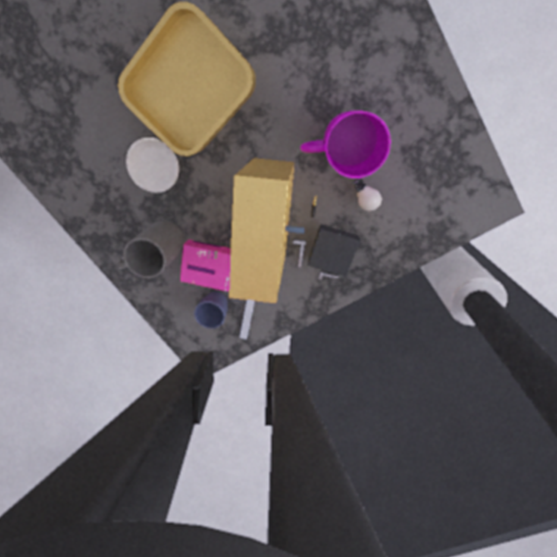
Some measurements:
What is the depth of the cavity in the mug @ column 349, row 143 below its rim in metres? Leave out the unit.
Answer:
0.09
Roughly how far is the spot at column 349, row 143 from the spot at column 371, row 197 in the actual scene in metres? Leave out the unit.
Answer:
0.09
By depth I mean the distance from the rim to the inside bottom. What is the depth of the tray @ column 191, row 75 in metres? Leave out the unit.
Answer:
0.03
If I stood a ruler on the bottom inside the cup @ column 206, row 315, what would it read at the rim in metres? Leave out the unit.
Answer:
0.05
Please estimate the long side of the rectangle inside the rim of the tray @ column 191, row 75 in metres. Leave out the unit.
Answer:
0.15
